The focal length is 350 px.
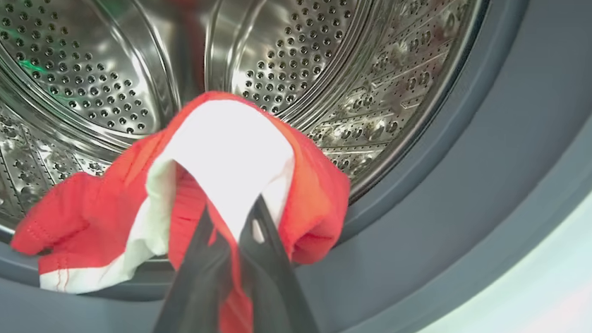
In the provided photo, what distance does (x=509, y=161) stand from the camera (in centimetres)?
13.8

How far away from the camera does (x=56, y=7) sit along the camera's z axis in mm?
282

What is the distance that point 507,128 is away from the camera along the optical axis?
0.466 feet

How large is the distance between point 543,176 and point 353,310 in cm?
8.9

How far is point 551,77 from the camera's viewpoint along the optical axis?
127mm

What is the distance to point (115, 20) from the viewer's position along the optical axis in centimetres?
31.0

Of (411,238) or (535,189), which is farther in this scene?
(411,238)

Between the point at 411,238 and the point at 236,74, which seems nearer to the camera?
the point at 411,238

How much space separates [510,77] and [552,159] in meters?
0.038

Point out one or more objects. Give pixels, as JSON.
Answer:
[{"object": "red garment", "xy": [319, 201]}]

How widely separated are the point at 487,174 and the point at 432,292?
50 millimetres

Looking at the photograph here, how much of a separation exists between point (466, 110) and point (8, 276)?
227 mm

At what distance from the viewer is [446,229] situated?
0.152m

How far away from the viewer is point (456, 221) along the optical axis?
150 millimetres

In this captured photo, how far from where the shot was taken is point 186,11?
0.319m

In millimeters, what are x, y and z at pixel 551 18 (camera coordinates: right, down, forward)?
(89, -52, 127)

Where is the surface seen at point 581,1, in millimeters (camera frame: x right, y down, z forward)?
(92, -53, 116)
